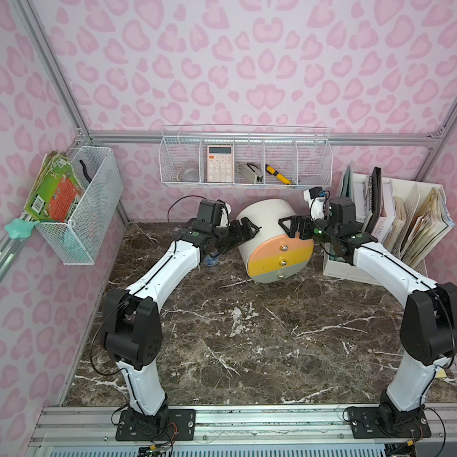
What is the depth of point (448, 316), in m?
0.52
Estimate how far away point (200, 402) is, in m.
0.79
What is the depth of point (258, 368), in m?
0.84
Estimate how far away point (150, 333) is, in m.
0.49
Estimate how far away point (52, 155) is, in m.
0.72
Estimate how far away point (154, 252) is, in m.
1.13
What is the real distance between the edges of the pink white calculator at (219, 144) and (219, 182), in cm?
12.7
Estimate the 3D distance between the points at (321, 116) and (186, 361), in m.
0.89
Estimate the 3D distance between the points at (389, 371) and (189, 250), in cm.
68.5
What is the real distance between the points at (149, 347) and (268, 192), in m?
0.81
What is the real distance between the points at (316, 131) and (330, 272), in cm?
49.2
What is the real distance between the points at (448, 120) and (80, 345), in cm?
140.5
